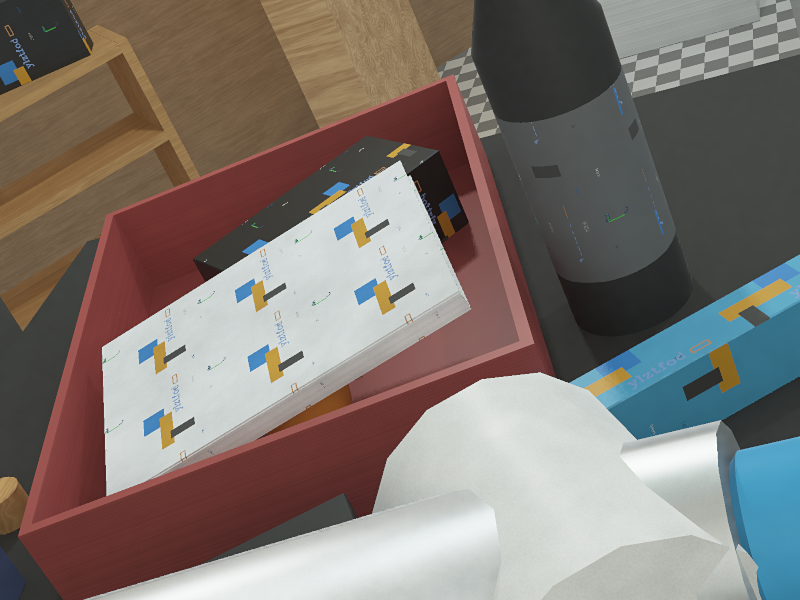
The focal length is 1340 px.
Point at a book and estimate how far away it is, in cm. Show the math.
Pixel: (277, 331)
Edges: (105, 434), (436, 234)
Size in the image = √((436 − 105)² + (434 − 234)²) = 387 px
Physical size ≈ 23.5 cm
Depth = focal length × physical size ÷ size in the image = 1340 × 23.5 ÷ 387 = 81.4 cm
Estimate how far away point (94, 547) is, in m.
0.737
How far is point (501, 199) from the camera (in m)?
1.002
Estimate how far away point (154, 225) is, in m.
1.076
